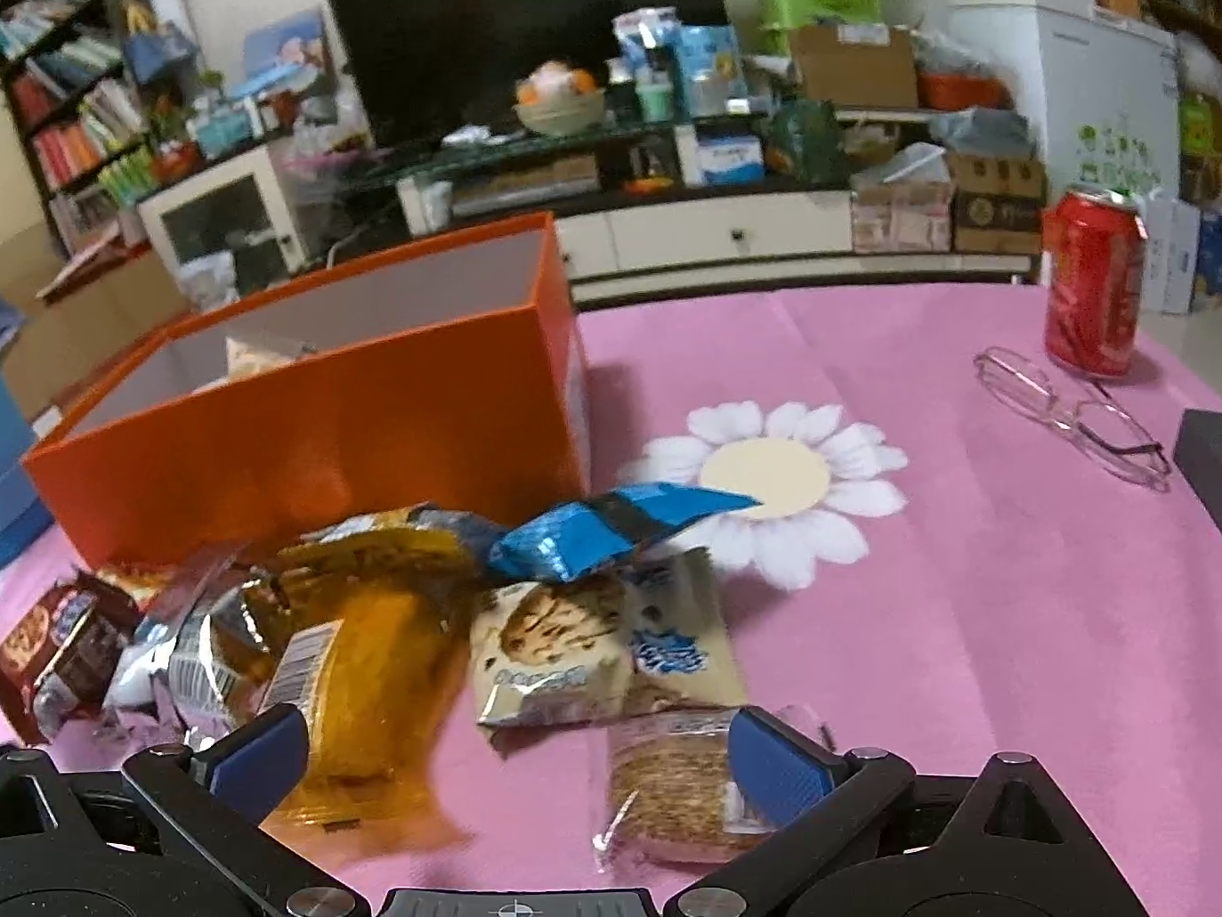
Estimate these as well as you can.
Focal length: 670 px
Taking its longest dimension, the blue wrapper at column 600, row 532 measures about 8.5 centimeters.
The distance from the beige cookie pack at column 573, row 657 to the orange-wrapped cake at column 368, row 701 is 6.5 centimeters.
